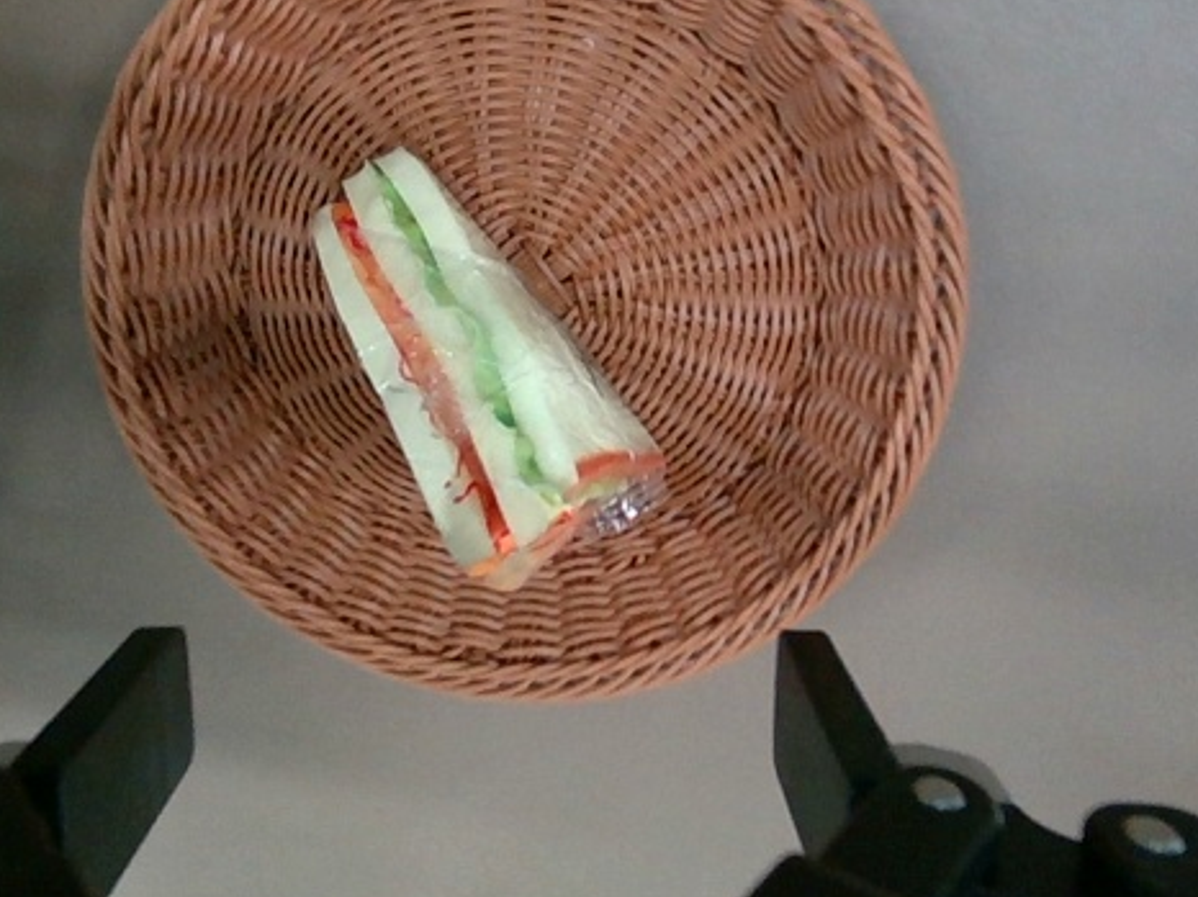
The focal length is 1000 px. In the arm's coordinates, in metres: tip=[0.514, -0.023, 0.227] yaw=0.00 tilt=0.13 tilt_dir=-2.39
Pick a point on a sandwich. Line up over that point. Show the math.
Sandwich: pixel (482, 371)
Going straight down, the gripper lands at: (563, 389)
Error right in the image ≈ -0.024 m
Error up in the image ≈ 0.005 m
Image right, in the arm's axes = (cos(yaw), sin(yaw)) = (cos(0.00), sin(0.00)) = (1.000, 0.000)
Image up, in the arm's axes = (-sin(yaw), cos(yaw)) = (0.000, 1.000)
Move = error right × image right + error up × image up = -0.024 × (1.000, 0.000) + 0.005 × (0.000, 1.000) = (-0.024, 0.005) m
New position = tip + move = (0.514, -0.023) + (-0.024, 0.005) = (0.490, -0.018) m
Length of the move = √((-0.024)² + 0.005²) = 0.025 m
Lined up to begin with (within 0.02 m)? 0.025 ≥ 0.02, so no
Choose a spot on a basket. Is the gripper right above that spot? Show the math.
Basket: pixel (818, 83)
Going straight down, the gripper lands at: (563, 389)
Error right in the image ≈ 0.077 m
Error up in the image ≈ 0.086 m
Image right, in the arm's axes = (cos(yaw), sin(yaw)) = (cos(0.00), sin(0.00)) = (1.000, 0.000)
Image up, in the arm's axes = (-sin(yaw), cos(yaw)) = (0.000, 1.000)
Move = error right × image right + error up × image up = 0.077 × (1.000, 0.000) + 0.086 × (0.000, 1.000) = (0.077, 0.086) m
New position = tip + move = (0.514, -0.023) + (0.077, 0.086) = (0.591, 0.063) m
Length of the move = √(0.077² + 0.086²) = 0.115 m
Lined up (within 0.02 m)? 0.115 ≥ 0.02, so no
